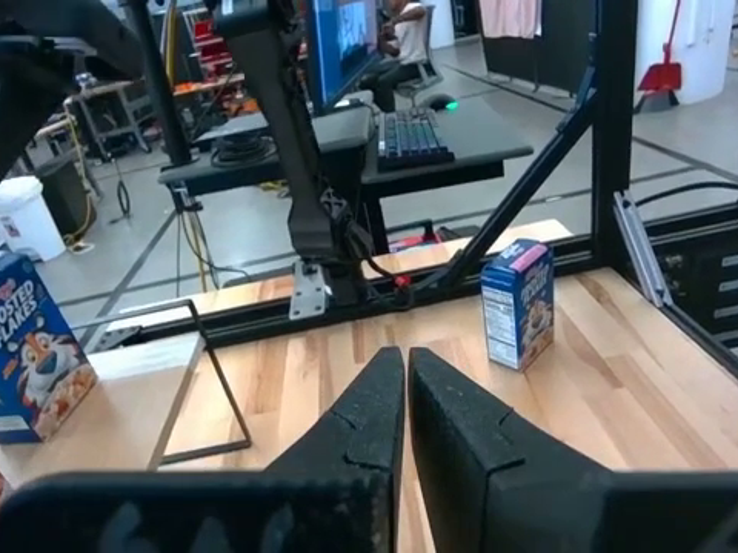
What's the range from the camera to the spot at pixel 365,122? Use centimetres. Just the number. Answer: 114.4
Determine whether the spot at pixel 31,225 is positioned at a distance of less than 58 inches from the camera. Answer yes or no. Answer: No.
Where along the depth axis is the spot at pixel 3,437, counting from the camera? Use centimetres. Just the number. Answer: 35.1
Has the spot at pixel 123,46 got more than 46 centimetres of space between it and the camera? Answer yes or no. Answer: No.
